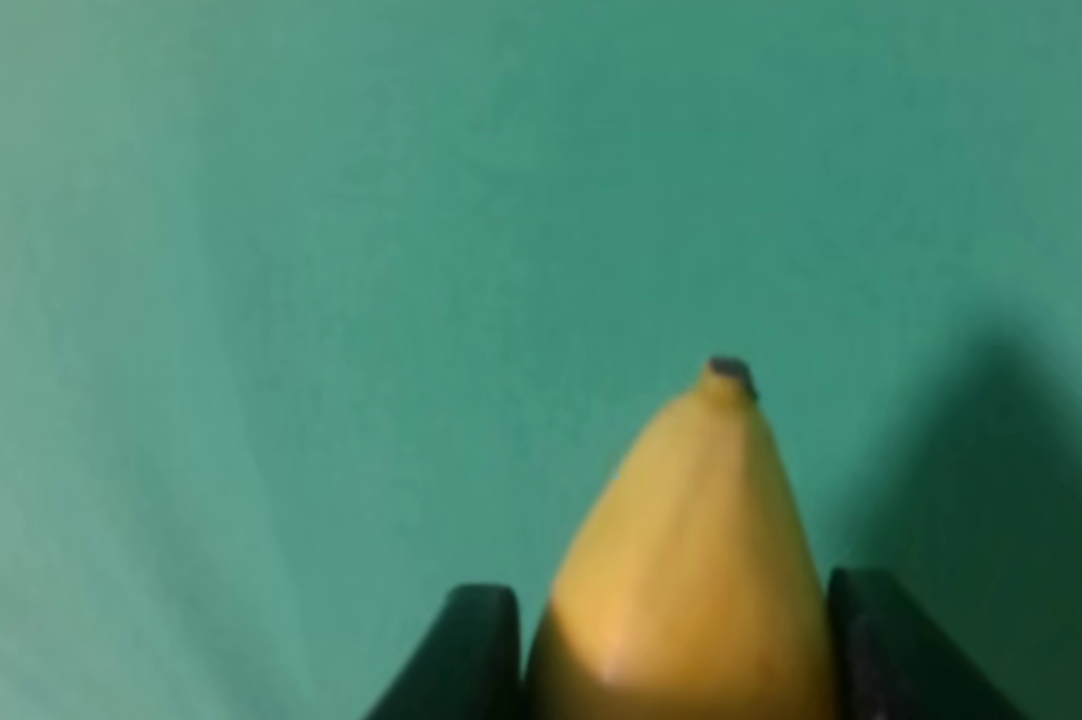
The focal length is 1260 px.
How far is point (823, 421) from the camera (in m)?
0.142
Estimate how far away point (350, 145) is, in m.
0.156
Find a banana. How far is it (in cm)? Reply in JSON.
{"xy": [683, 658], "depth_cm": 9.7}
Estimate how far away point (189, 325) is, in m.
0.180
